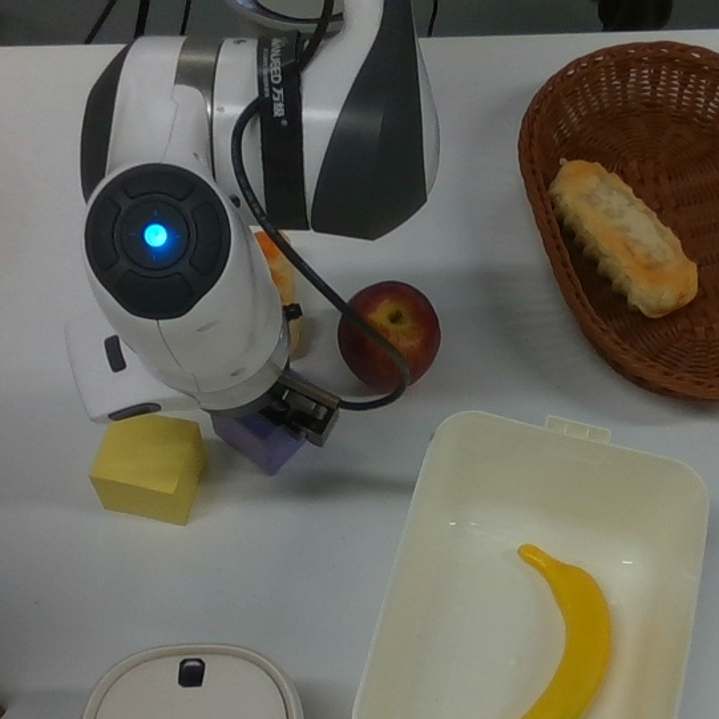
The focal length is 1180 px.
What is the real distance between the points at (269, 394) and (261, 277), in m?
0.164
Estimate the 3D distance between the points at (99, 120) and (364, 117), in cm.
13.7
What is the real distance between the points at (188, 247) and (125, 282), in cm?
3.3
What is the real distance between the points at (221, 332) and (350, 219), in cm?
9.7
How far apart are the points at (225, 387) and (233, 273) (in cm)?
12.3
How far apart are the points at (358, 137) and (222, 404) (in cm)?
19.0
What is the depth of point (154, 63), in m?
0.597
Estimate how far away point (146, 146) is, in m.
0.566
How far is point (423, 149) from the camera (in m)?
0.607
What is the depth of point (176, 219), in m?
0.548
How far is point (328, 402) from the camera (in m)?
0.792
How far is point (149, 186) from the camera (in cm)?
54.8
